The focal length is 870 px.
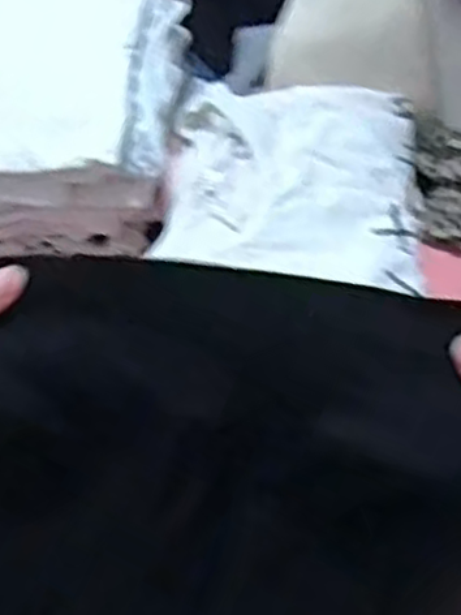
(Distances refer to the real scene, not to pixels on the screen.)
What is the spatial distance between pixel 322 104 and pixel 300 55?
0.054 metres

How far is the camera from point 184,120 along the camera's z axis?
83.3 centimetres

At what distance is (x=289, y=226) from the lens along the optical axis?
0.750 meters

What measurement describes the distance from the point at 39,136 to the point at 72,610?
0.439m

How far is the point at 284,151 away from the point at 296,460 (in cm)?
46.0

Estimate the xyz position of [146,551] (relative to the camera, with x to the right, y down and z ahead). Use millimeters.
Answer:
(-39, 114, 399)

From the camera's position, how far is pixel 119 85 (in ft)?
2.433

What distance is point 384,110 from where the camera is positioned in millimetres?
825

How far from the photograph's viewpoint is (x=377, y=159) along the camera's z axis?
31.70 inches

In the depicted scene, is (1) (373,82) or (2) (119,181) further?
(1) (373,82)

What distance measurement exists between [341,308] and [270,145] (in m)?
0.452

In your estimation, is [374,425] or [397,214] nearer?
[374,425]

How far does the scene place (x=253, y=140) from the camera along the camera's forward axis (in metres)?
0.806

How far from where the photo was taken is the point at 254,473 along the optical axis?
0.393 metres

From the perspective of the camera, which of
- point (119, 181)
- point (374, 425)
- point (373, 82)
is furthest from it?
point (373, 82)

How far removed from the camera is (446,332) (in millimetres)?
364

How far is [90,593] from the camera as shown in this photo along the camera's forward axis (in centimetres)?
39.8

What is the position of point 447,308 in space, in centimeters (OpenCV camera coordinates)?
(8.7, 0.1, 36.3)

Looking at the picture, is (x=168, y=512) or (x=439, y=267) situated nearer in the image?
(x=168, y=512)

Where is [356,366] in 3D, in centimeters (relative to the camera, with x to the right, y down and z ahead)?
(5.3, 2.6, 37.8)

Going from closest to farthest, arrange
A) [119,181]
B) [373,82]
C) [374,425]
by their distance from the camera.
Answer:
[374,425] → [119,181] → [373,82]

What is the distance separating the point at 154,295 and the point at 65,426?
0.239 feet

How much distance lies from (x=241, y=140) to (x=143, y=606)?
1.652 feet
